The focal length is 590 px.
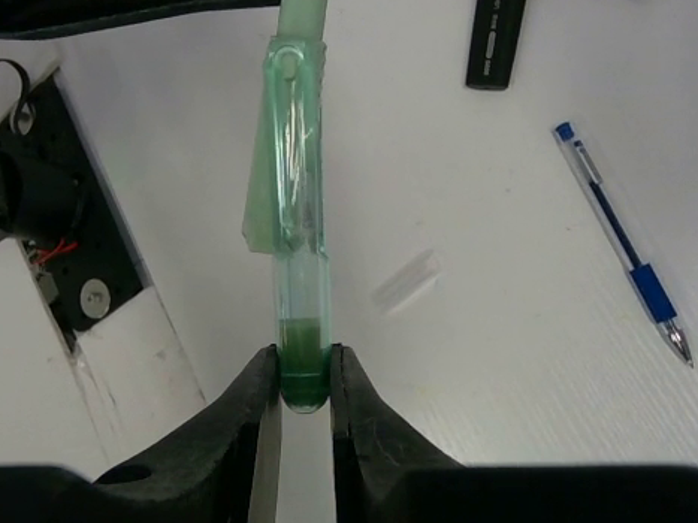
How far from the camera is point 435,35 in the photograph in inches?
13.78

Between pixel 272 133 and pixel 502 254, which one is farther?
pixel 502 254

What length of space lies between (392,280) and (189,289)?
0.151 metres

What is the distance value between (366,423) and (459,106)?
0.282m

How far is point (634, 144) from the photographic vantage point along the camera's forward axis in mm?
306

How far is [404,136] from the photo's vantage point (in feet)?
1.165

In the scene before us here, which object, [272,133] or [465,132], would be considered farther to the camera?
[465,132]

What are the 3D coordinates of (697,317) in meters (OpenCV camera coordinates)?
(0.170, 0.027, 0.291)

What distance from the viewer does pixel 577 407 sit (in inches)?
12.24

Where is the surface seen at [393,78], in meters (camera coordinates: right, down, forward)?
(0.027, -0.110, 0.359)

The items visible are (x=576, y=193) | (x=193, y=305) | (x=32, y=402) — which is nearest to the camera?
(x=576, y=193)

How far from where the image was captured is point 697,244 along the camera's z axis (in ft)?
0.960

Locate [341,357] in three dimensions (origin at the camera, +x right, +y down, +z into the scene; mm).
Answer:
(-2, 21, 130)

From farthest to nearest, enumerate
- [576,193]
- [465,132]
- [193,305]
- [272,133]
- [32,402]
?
[32,402]
[193,305]
[465,132]
[576,193]
[272,133]

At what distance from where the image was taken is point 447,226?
13.49 inches

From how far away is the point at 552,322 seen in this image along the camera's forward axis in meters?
0.318

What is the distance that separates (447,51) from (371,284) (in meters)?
0.143

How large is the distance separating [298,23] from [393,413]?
0.283ft

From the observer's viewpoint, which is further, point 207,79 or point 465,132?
point 207,79

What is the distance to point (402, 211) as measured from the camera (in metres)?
0.354

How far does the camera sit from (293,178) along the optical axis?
5.00 inches

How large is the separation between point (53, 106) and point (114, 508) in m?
0.502

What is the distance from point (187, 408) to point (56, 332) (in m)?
0.144
